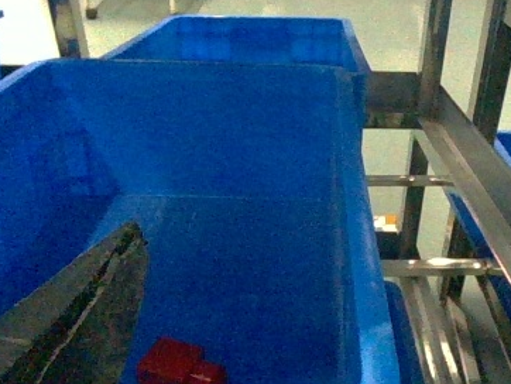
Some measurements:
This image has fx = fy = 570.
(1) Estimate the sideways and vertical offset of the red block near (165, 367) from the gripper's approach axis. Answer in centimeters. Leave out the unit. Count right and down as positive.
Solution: [-12.4, 27.2]
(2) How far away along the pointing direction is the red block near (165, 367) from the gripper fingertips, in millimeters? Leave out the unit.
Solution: 171
